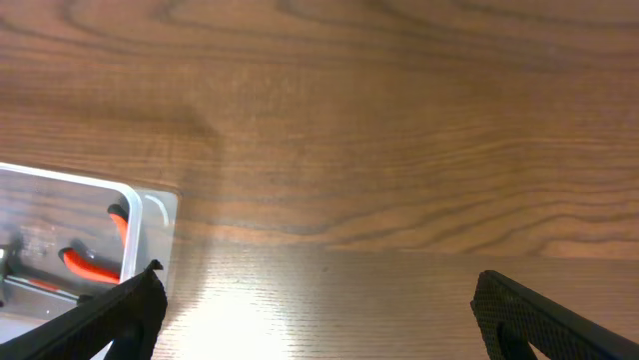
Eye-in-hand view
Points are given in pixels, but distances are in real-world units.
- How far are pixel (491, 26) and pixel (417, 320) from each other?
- Approx. 315 millimetres.
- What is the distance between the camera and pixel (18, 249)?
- Approx. 347 millimetres.
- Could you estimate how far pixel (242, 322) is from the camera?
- Approx. 341 millimetres.
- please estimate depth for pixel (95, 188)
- Approx. 346 millimetres.
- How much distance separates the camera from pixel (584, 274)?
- Approx. 328 millimetres.
